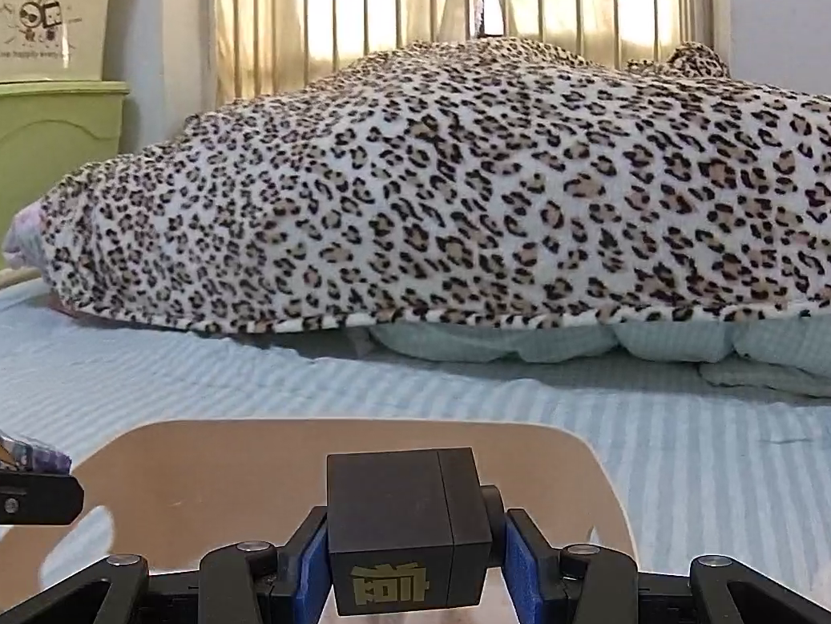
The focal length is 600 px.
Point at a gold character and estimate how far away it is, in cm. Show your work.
Pixel: (391, 588)
Opposite edges: (353, 585), (427, 581)
Size in pixels = sqrt((427 - 353)**2 + (585 - 581)**2) = 74 px
True size ~ 1.6 cm
Distance from the camera = focal length * true size / size in pixels = 600 * 1.6 / 74 = 13.0 cm
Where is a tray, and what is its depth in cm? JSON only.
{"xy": [232, 473], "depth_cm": 37.8}
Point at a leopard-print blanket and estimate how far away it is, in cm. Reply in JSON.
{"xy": [505, 200], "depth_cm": 61.9}
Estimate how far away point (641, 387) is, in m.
0.65
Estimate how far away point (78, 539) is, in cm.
40.6
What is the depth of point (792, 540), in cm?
38.7
